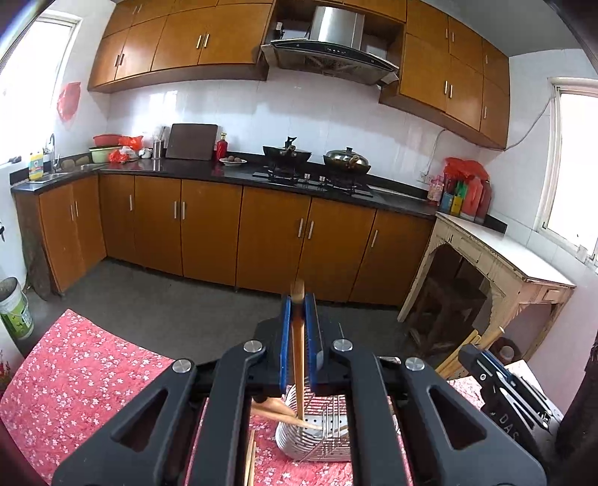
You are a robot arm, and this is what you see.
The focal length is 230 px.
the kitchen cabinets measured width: 38 centimeters
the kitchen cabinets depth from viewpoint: 132 centimeters
